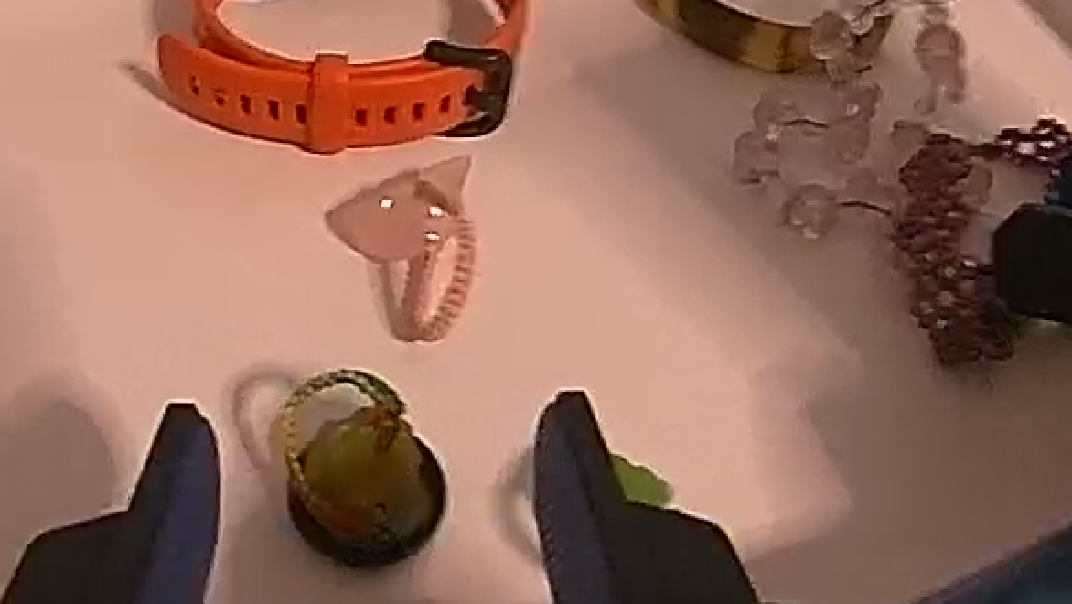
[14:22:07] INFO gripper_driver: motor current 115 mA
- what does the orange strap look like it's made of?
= it looks like it's made of rubber or silicone.
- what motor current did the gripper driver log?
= the gripper driver logged a motor current of 115 mA.
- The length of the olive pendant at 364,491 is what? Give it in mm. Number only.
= 29
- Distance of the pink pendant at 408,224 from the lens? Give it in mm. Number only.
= 190
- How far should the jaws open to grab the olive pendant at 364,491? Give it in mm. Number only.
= 20
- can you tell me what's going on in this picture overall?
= several pieces of jewelry and accessories are spread out on a pale surface, including an orange strap with a buckle, a pale pink piece with a pointed top, and some beaded items on the right. two dark gripper fingers reach in from the bottom, on either side of an olive-colored piece with a beaded loop.
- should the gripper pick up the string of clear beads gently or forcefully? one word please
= gently
